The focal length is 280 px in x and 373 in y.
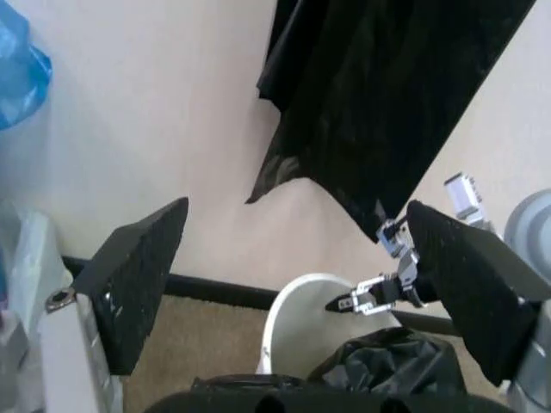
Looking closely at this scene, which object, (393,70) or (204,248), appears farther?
(204,248)

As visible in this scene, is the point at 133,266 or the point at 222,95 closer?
the point at 133,266

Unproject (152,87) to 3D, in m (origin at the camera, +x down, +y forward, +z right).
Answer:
(-0.136, 0.419, -0.181)

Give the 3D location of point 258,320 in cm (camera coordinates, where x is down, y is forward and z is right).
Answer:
(20.6, 68.5, -3.6)

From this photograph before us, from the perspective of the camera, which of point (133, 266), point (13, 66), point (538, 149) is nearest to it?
point (133, 266)

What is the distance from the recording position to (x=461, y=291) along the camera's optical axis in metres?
0.091

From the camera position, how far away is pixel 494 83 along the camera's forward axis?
485 mm

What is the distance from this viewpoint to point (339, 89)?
437 millimetres

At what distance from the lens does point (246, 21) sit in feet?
1.286

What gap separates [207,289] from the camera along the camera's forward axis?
25.56 inches

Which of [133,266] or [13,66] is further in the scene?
[13,66]

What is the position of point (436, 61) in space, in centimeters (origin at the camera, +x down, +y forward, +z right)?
(-14.8, 37.5, 22.1)

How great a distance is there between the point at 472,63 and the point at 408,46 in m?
0.082

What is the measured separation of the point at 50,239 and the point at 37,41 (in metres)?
0.237

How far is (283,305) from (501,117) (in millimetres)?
488

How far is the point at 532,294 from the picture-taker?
72 millimetres

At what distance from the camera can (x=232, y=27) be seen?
0.393 m

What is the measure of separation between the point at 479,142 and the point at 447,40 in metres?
0.261

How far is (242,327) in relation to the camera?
2.164 feet

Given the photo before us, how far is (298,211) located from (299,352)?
8.03 inches

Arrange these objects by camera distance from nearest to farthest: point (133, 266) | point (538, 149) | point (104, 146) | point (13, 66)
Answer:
1. point (133, 266)
2. point (13, 66)
3. point (104, 146)
4. point (538, 149)

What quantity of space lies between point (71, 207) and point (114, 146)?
0.136m

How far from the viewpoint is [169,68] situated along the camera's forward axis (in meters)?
0.408
